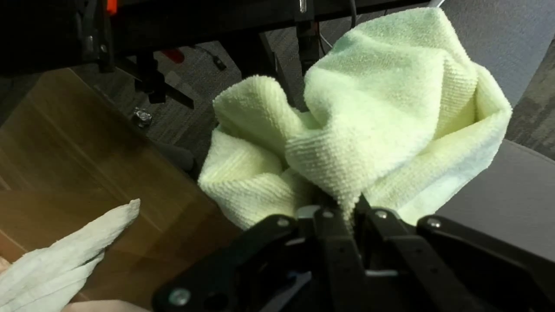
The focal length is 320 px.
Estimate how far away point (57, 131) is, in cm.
67.8
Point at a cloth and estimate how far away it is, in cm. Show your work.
Location: (397, 133)
Opposite edges: (219, 204), (490, 74)
Span in pixels = √((490 - 219)² + (204 - 74)²) = 301 px
Actual span ≈ 14.6 cm
Distance from the camera = focal length · actual span / span in pixels = 320 · 14.6 / 301 = 15.5 cm
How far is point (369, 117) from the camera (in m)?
0.143
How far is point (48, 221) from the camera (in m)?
0.452
